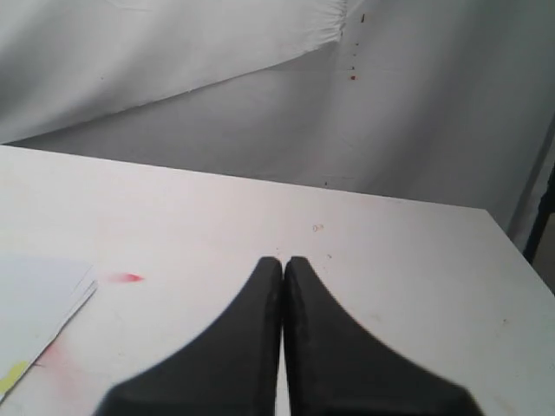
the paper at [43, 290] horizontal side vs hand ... left
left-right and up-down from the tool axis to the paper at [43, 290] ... left: 21.3 centimetres; down: 15.1 centimetres
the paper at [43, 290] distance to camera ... 39.7 centimetres
